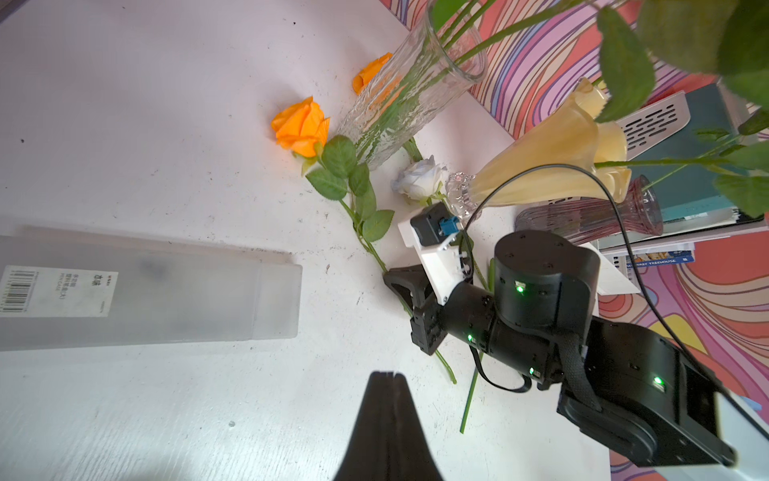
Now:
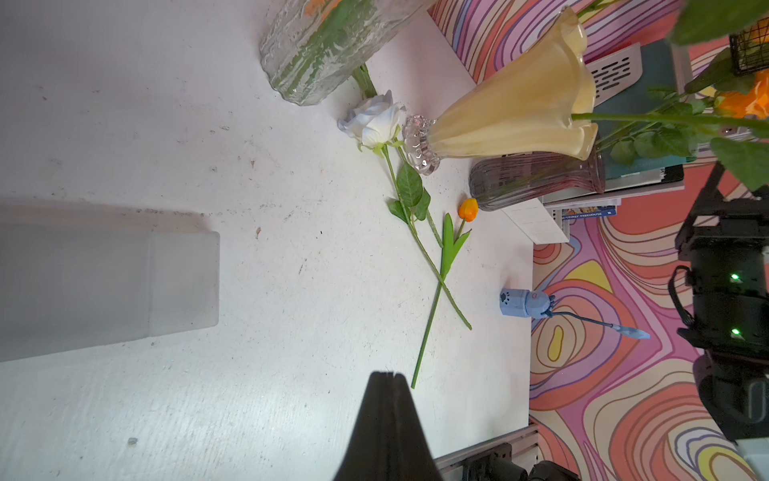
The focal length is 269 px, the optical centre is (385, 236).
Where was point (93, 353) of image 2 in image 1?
[216, 348]
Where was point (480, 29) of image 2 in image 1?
[515, 96]
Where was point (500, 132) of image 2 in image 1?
[533, 182]
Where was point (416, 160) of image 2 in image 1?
[459, 210]
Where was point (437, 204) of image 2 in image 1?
[482, 250]
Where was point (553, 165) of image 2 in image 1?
[600, 210]
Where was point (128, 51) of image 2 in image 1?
[256, 146]
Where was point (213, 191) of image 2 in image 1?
[299, 236]
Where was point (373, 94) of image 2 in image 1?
[419, 159]
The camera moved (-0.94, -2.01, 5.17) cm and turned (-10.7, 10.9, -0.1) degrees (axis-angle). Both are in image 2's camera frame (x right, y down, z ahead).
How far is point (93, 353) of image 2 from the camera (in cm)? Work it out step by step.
In image 1: (216, 348)
Lens distortion: small
With the camera's turn undone = (216, 348) rotated by (10.7, -10.9, 0.1) degrees = (148, 304)
Shift in x = 148 - 93 = 55 px
Pixels from centre = 148 - 385 = -237 px
Depth = (focal length · move right - pixels from centre · move ahead) / shift = (269 · (-0.94) - (-237) · 5.17) / 55 = (-252.86 - (-1225.29)) / 55 = 972.43 / 55 = 17.7 cm
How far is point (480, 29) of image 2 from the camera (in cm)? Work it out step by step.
In image 1: (515, 96)
Lens distortion: small, but non-square pixels can throw off triangulation
Depth by eye ≈ 55.2 cm
